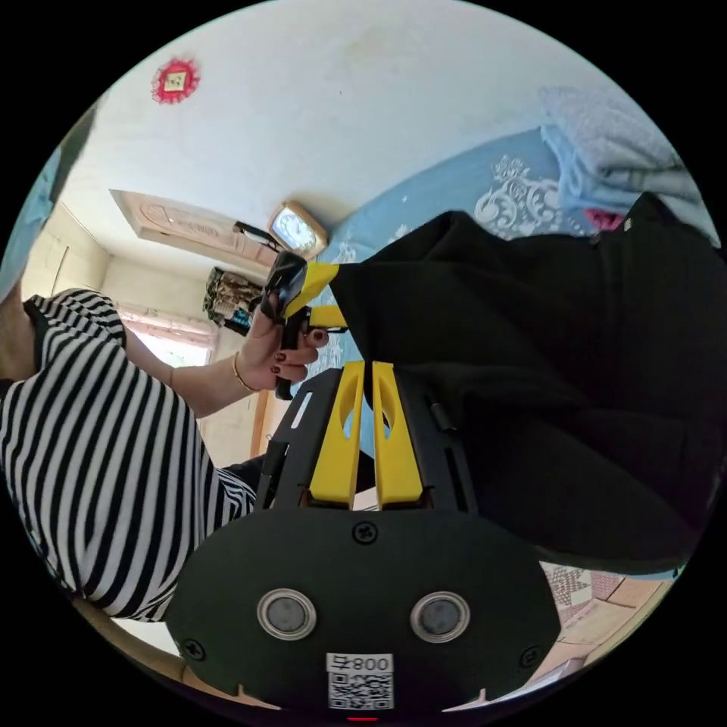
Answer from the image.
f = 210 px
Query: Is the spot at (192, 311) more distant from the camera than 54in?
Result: yes
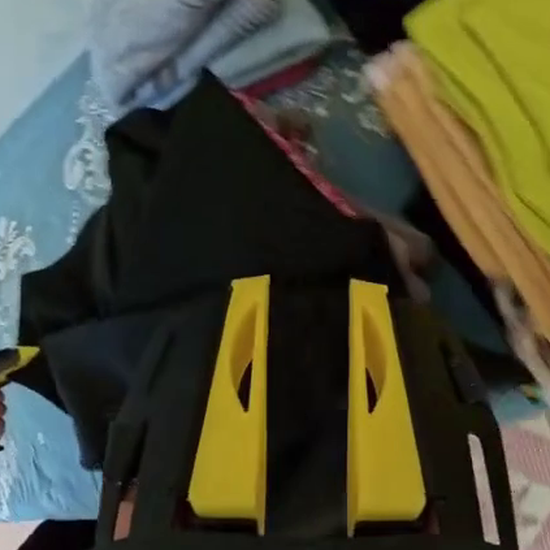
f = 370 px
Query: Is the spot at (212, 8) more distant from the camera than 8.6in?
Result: yes
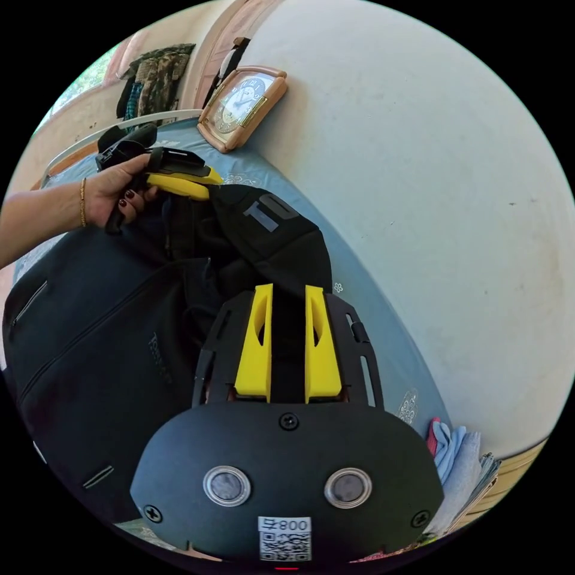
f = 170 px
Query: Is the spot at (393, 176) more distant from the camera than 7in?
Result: yes
